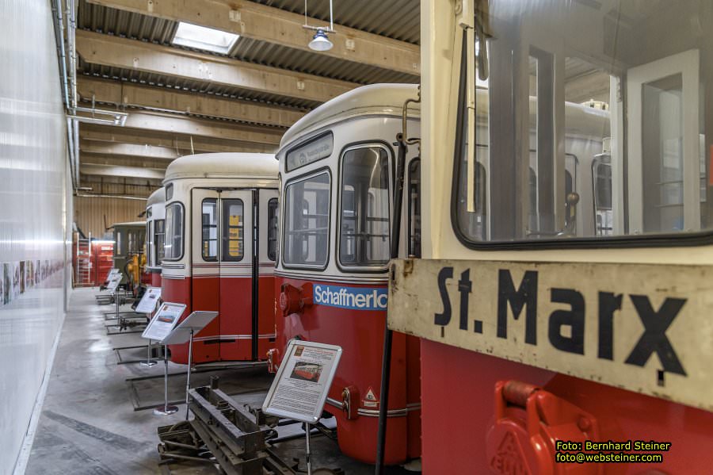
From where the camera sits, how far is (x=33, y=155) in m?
4.76

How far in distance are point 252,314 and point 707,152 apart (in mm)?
5685

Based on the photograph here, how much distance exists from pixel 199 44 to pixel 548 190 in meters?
8.34

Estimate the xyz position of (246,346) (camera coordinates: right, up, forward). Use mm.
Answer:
(-1371, -1366, 6281)

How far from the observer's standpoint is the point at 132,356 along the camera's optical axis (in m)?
8.25

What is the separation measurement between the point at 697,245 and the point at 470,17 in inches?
37.7

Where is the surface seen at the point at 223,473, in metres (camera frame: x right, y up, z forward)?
(-1.00, -1.77, 3.77)

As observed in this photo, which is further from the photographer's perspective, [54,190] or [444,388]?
[54,190]

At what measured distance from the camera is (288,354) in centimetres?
328

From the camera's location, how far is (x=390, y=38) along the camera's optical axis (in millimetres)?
8148

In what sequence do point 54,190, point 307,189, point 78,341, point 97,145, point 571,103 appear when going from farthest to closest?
point 97,145 > point 78,341 > point 54,190 > point 307,189 > point 571,103

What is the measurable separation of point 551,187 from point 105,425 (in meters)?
5.06

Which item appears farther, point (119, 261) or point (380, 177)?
point (119, 261)

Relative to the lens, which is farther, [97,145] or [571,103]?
[97,145]

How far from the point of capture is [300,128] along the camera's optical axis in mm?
3918

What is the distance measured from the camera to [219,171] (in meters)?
6.30

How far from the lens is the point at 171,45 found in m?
8.40

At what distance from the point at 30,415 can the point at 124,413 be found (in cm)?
85

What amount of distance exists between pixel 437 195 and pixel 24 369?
445 cm

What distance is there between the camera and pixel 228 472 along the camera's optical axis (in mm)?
3365

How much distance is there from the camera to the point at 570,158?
151cm

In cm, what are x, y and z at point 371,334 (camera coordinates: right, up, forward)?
(9, -62, 324)

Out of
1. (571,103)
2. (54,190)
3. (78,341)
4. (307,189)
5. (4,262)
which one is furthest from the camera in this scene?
(78,341)
